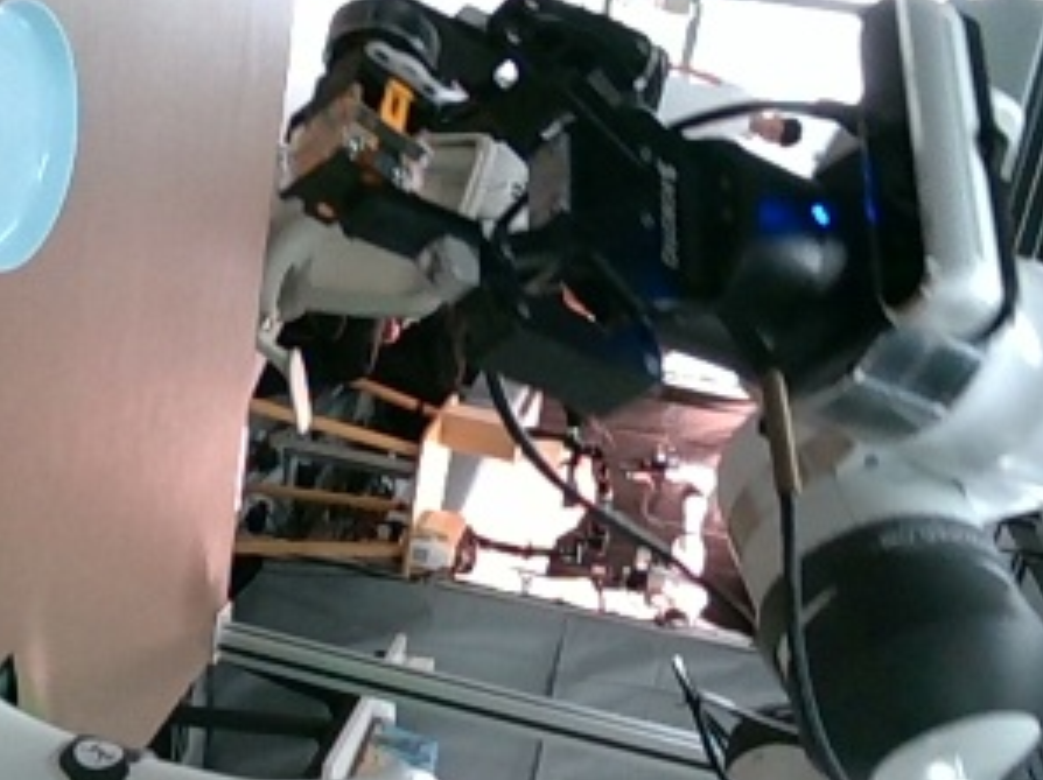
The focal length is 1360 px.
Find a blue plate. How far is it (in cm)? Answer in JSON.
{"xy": [5, 89], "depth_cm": 92.0}
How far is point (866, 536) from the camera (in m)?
0.51
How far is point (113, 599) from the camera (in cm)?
133.7
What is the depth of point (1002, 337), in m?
0.43
